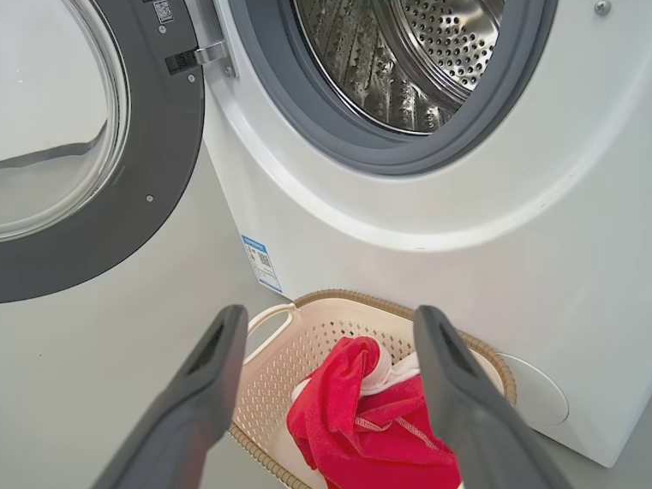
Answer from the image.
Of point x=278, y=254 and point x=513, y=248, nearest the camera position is point x=513, y=248.
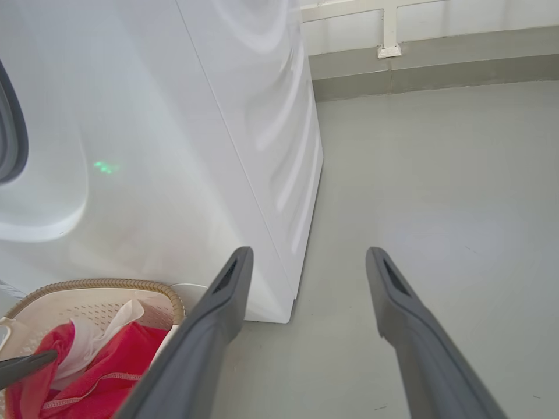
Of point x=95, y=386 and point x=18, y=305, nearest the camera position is point x=95, y=386.
